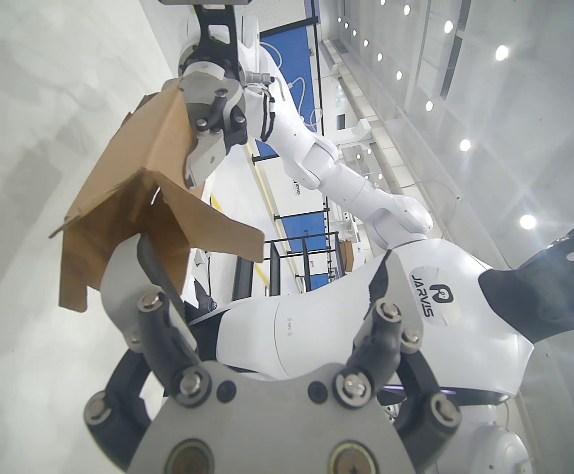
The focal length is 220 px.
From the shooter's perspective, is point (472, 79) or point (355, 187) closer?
point (355, 187)

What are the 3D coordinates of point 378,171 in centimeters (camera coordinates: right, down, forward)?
(264.2, -175.4, 535.2)

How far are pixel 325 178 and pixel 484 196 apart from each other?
4424 millimetres

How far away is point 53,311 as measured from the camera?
0.685 feet

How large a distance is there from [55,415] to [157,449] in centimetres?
27.5

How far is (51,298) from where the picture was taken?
209 millimetres

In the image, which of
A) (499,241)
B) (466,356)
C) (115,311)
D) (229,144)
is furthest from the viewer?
(499,241)

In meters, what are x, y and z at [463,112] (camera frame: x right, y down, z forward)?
(3.146, -2.122, 3.323)

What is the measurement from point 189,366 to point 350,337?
401 millimetres

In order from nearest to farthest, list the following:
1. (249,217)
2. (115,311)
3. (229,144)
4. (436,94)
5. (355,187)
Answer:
(115,311) < (229,144) < (355,187) < (249,217) < (436,94)

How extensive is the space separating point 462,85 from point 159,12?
14.217 ft

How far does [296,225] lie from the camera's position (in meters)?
4.184

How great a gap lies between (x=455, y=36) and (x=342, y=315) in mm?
5026

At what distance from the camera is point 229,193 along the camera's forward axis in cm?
235.5

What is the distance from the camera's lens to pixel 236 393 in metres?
0.055

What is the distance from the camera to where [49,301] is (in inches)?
8.12

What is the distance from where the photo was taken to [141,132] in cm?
11.9

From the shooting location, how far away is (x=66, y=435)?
194mm

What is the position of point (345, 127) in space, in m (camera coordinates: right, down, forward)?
(1.912, -3.055, 5.695)

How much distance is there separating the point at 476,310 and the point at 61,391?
54.8 cm

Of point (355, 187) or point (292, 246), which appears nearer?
point (355, 187)

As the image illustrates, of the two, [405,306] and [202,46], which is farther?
[202,46]

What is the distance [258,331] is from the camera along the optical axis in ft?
1.699
